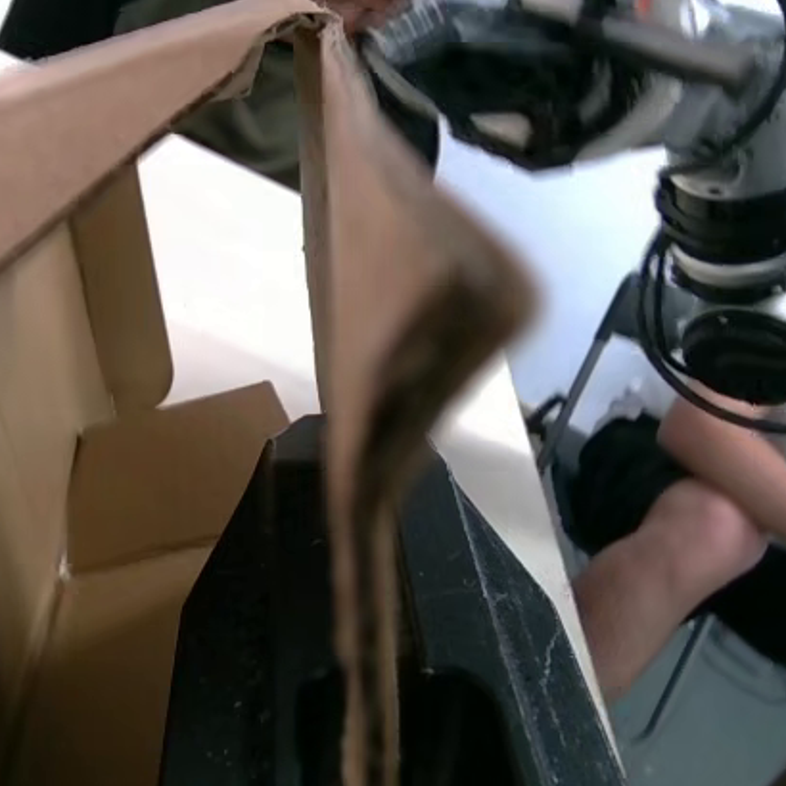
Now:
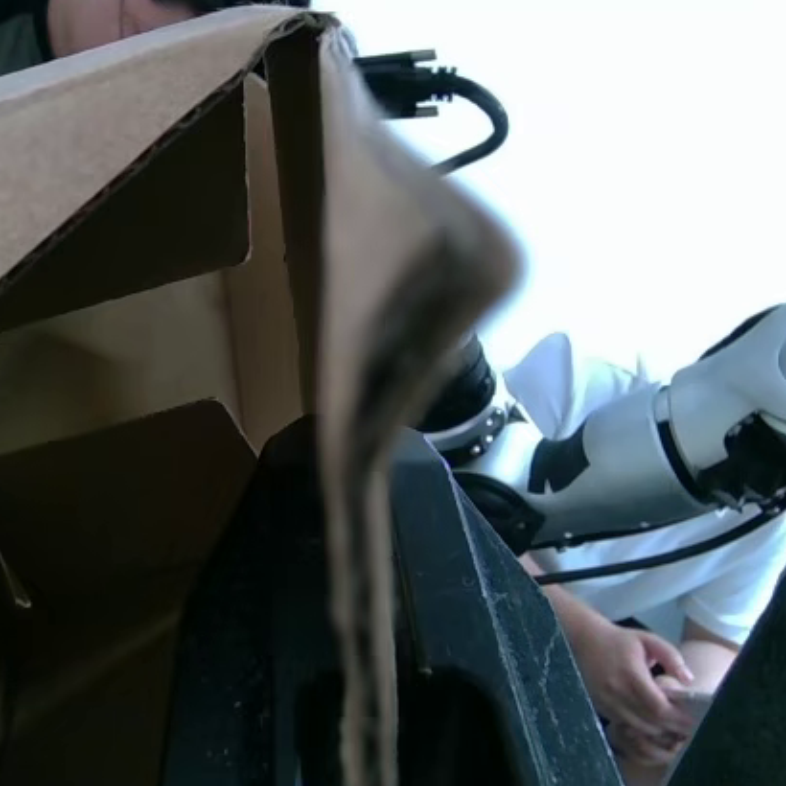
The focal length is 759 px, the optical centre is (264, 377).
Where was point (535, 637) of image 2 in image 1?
on the gripper
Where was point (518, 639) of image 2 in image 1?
on the gripper
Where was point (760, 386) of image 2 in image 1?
out of view
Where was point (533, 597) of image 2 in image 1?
on the gripper
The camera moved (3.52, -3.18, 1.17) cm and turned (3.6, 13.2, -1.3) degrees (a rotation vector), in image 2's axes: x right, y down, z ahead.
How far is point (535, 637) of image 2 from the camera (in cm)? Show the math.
Match in image 1: it moves with the camera, so can't triangulate
Estimated depth ~ 6.4 cm
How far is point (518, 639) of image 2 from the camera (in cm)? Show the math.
Match in image 1: it moves with the camera, so can't triangulate
Estimated depth ~ 6.3 cm
